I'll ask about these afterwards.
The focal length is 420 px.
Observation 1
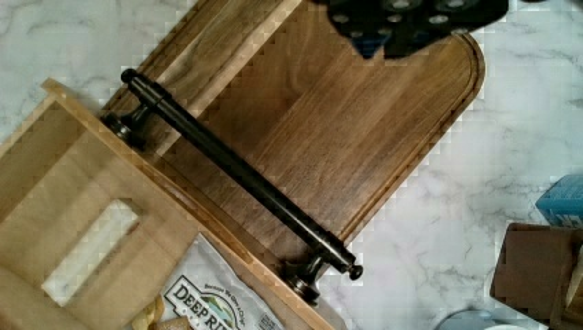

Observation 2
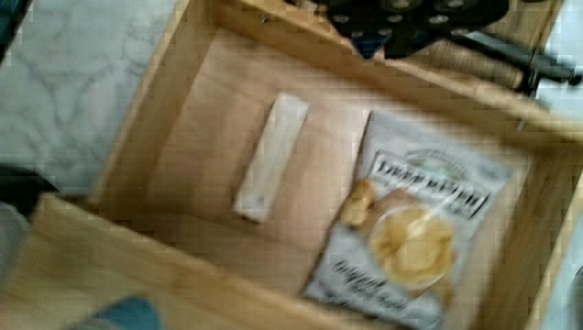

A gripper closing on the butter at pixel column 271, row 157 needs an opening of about 0.030 meters.
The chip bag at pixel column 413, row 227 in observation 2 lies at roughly 0.361 meters from the camera.
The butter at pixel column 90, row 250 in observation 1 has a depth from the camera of 0.428 meters.
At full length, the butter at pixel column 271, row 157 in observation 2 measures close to 0.117 meters.
